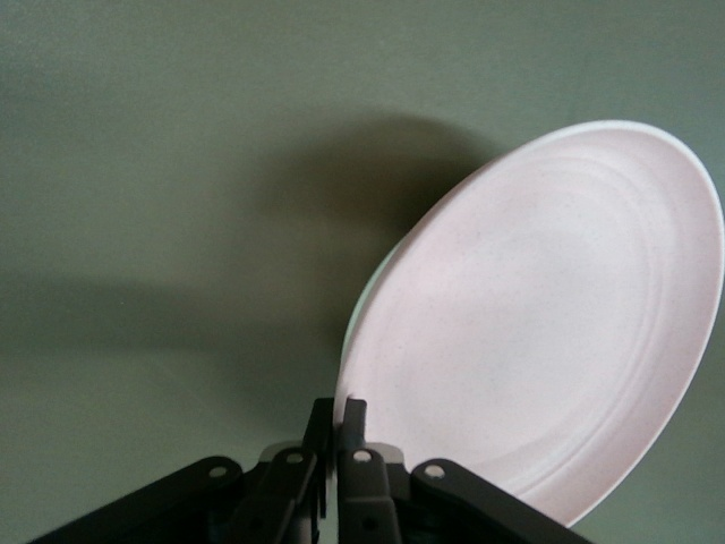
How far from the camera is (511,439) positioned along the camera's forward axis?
212mm

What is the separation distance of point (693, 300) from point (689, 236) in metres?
0.034

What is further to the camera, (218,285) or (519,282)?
(218,285)

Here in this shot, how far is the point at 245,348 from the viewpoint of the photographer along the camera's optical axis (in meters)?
0.231

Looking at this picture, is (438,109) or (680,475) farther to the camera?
(680,475)

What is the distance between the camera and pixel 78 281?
0.649ft

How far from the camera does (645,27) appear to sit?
0.225m

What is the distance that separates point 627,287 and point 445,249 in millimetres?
98

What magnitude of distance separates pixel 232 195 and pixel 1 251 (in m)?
0.099

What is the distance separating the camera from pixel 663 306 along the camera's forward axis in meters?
0.203

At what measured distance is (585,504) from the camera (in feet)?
0.700

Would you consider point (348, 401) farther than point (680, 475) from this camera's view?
No

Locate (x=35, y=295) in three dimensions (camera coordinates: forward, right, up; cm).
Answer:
(19.5, -14.8, -0.8)

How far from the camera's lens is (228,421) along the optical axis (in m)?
0.243

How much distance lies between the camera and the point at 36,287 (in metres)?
0.194

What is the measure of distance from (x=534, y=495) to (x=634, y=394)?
71 mm

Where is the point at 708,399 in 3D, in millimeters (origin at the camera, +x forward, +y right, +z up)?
(325, 256, -92)

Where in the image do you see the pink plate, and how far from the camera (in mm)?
[544, 316], 195 mm
